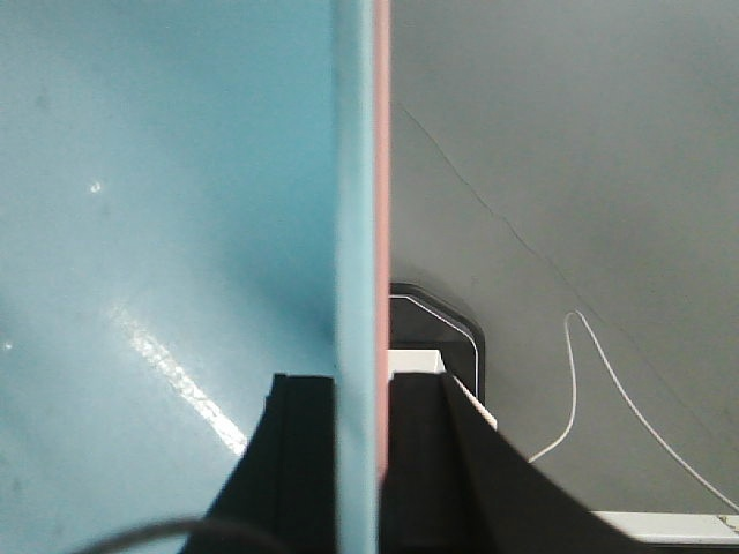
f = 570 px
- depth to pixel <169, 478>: 20.1 centimetres
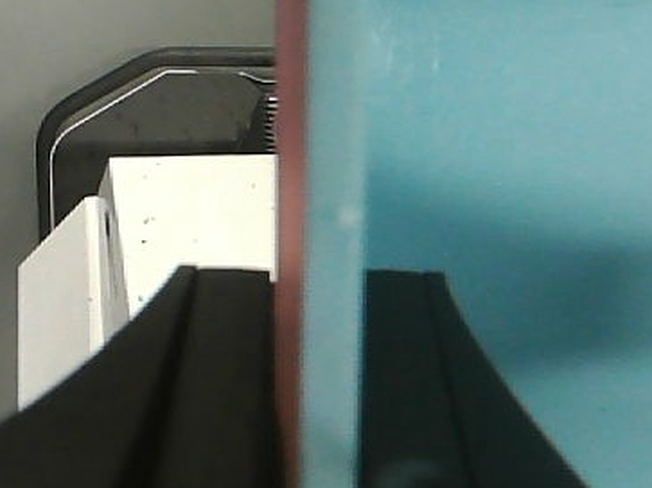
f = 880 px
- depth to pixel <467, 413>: 9.1 centimetres
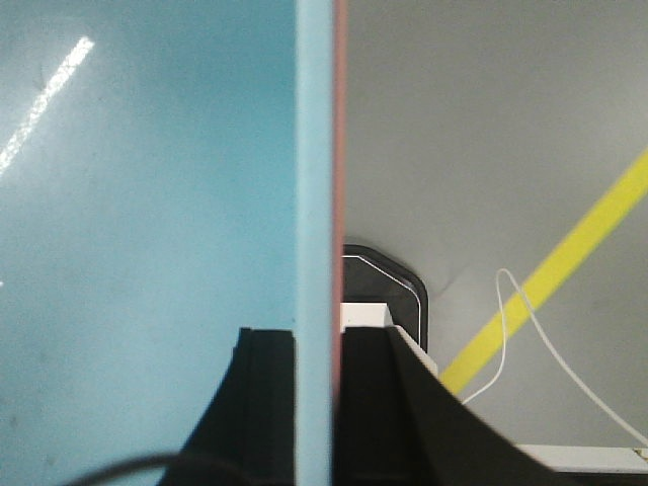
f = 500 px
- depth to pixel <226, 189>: 19.3 centimetres
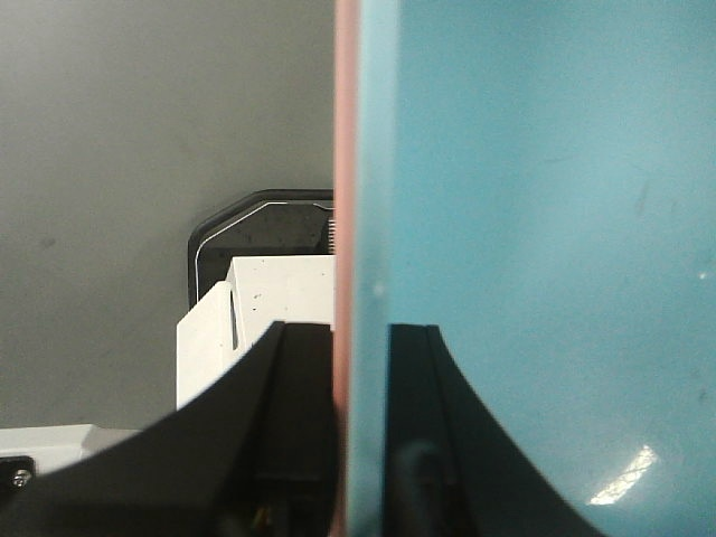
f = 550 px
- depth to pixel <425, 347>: 10.5 centimetres
